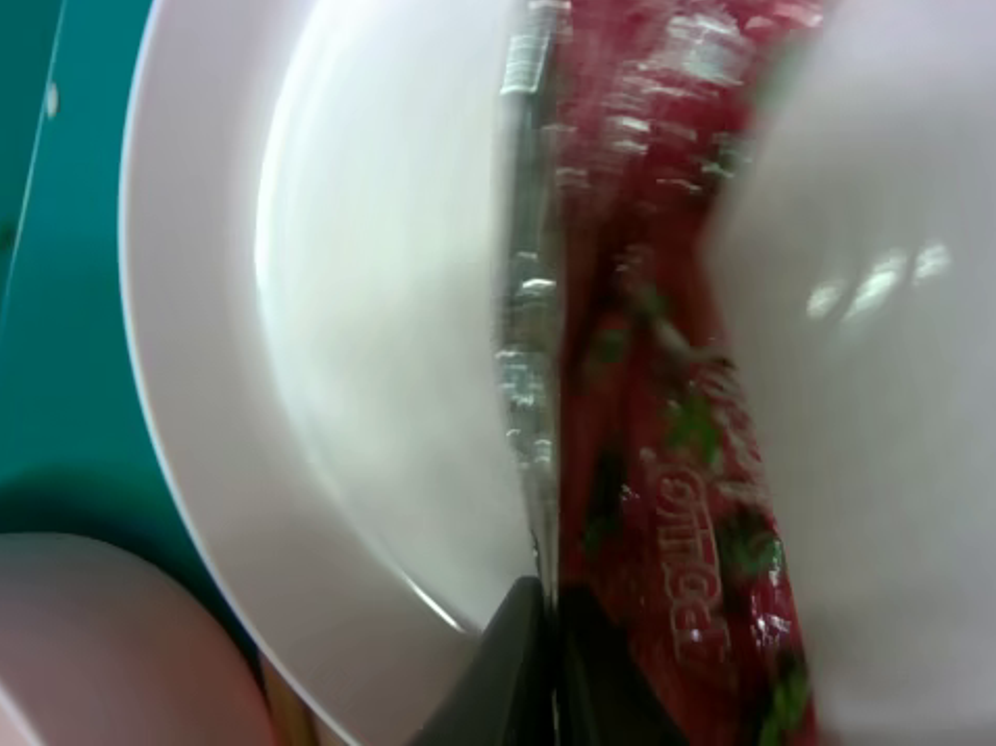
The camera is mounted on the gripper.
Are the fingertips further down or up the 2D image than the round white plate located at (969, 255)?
down

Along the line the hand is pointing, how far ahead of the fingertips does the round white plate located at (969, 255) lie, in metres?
0.025 m

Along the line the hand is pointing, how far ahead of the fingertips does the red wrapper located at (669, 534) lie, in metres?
0.010 m

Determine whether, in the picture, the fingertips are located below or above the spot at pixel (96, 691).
above

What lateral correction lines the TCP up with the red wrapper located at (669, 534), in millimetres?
right by 18 mm

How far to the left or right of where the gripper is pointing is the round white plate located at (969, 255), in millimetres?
right by 62 mm

